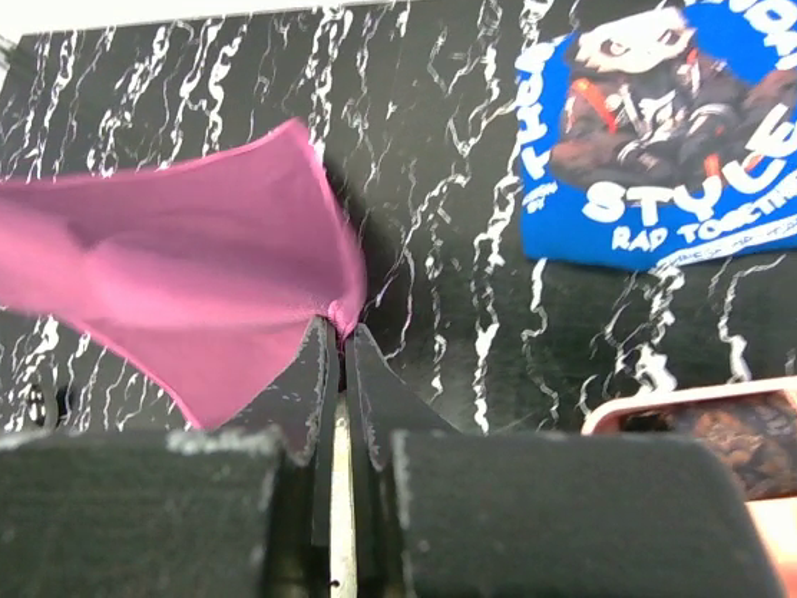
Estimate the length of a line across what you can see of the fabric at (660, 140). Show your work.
True size ≈ 20.8 cm
Endpoints: (658, 8), (663, 264)
Size in the image = √((663 - 658)² + (264 - 8)²) = 256 px
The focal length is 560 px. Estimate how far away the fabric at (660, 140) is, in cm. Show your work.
Depth = focal length · true size / size in the image = 560 · 20.8 / 256 = 45.5 cm
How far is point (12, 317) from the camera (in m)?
0.66
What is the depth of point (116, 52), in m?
0.73
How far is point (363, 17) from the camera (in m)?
0.60
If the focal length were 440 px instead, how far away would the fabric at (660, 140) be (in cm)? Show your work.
Depth = focal length · true size / size in the image = 440 · 20.8 / 256 = 35.8 cm
